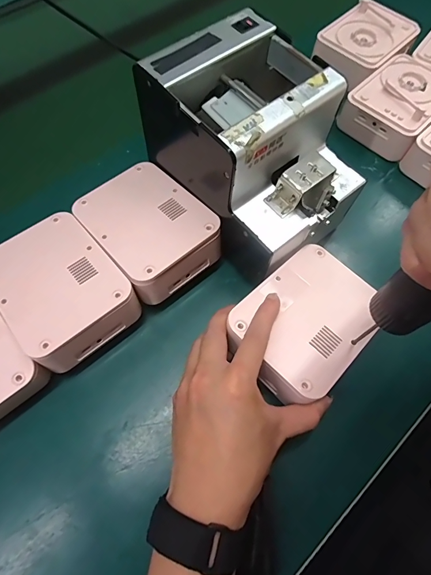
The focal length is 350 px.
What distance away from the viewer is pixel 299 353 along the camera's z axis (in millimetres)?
283

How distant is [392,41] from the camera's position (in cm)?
46.8

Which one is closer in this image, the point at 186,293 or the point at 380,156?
the point at 186,293

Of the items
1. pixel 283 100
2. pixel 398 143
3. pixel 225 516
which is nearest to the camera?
pixel 225 516

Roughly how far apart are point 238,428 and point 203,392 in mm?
33

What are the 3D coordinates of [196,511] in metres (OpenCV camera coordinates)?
(-0.012, 0.141, 0.223)

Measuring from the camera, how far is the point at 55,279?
306mm

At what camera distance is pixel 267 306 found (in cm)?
28.7

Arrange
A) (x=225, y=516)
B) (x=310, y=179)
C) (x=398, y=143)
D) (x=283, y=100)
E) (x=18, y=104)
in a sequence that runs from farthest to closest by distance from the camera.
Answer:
(x=18, y=104), (x=398, y=143), (x=310, y=179), (x=283, y=100), (x=225, y=516)

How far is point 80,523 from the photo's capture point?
0.283 m

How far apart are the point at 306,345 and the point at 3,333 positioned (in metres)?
0.246

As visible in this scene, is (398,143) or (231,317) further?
(398,143)

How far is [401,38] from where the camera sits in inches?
18.57

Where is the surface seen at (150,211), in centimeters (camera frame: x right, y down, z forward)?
(-6.2, -7.2, 33.5)

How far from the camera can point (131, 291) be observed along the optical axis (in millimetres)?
301

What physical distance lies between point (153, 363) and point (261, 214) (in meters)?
0.169

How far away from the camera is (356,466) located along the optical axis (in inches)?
11.89

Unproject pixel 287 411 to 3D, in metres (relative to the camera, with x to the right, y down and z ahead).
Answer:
(0.055, 0.095, 0.270)

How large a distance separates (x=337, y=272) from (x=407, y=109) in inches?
9.51

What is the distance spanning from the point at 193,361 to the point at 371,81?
409 millimetres

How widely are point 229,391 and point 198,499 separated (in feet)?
0.228

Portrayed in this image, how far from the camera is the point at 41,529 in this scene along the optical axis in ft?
0.913

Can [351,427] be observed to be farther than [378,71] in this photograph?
No
